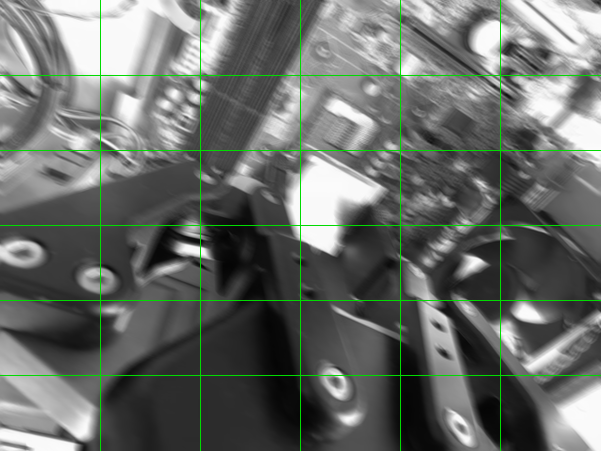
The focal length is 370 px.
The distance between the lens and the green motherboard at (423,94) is 242 mm.
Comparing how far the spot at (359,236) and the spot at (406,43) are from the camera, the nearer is the spot at (359,236).
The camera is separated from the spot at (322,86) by 238 mm.
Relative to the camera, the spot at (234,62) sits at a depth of 223 mm.
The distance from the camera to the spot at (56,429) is 200 mm.
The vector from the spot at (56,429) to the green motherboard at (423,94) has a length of 293 mm.
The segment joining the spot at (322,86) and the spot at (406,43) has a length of 56 mm.
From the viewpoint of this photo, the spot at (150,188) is 91 mm away.
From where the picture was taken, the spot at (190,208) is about 98 mm away.
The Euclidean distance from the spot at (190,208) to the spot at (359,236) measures 74 mm.
